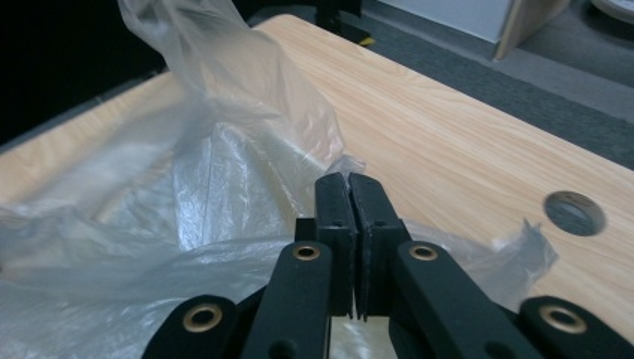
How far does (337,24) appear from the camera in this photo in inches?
61.88

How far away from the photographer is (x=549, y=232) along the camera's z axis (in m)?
0.29

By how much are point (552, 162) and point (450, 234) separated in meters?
0.14

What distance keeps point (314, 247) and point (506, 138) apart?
0.36m

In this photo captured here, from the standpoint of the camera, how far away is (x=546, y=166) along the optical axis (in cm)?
33.4

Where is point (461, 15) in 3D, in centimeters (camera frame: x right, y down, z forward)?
(63.1, -71.1, 140.3)

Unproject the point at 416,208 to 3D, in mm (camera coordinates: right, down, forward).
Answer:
(99, 29, 321)

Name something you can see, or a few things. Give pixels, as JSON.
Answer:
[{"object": "bag", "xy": [217, 172]}]

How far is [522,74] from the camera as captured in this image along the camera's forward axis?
132.9 centimetres

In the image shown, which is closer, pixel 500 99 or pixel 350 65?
pixel 350 65

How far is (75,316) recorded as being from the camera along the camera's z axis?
28.3 cm

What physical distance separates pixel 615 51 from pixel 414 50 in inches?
31.38

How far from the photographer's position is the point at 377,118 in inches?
15.96

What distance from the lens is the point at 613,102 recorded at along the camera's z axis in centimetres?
117.0

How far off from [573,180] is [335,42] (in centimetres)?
37.5

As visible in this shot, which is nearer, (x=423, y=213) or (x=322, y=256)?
(x=322, y=256)

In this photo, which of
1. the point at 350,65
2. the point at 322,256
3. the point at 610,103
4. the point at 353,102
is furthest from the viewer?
the point at 610,103

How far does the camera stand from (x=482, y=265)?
274mm
